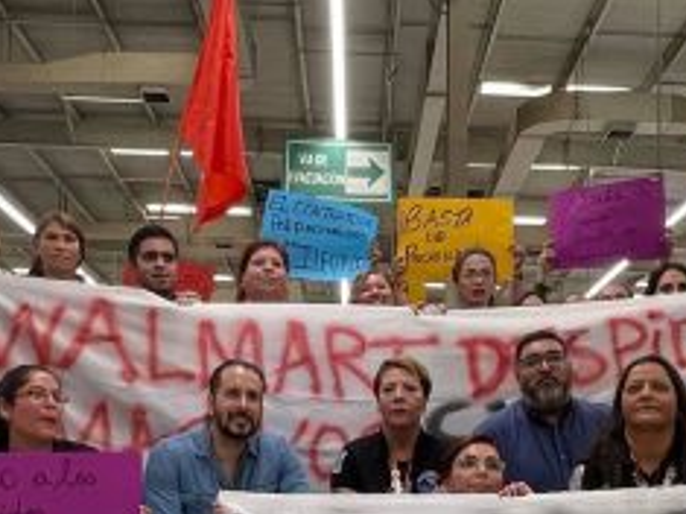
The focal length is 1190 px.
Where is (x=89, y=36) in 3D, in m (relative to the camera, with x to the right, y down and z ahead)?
(-2.45, -2.11, 11.70)

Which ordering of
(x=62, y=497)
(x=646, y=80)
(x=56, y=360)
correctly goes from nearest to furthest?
(x=62, y=497)
(x=56, y=360)
(x=646, y=80)

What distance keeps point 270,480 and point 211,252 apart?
56.6 feet

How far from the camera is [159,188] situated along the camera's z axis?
1743 centimetres

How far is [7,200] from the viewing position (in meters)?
15.6

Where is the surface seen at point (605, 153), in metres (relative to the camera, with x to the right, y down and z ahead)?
(3.17, -1.24, 14.44)

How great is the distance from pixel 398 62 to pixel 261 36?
4.72 ft

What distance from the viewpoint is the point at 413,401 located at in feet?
12.6

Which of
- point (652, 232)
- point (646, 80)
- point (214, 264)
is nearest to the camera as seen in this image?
point (652, 232)

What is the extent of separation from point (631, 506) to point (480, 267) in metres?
2.61

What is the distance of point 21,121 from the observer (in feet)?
46.0

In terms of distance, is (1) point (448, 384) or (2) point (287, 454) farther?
(1) point (448, 384)

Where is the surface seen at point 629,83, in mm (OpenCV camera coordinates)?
(2996, -1804, 12597)

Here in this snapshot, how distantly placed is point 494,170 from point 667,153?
2.11 m

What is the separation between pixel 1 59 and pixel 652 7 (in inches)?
252

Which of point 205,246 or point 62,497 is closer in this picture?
point 62,497

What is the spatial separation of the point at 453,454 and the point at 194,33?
330 inches

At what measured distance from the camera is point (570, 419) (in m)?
4.01

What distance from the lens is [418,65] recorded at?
12.2 meters

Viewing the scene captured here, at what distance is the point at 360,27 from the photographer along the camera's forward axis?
37.4 feet

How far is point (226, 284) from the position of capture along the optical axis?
24.4 m

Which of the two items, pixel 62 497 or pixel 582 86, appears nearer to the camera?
pixel 62 497

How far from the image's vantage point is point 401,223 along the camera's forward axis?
285 inches
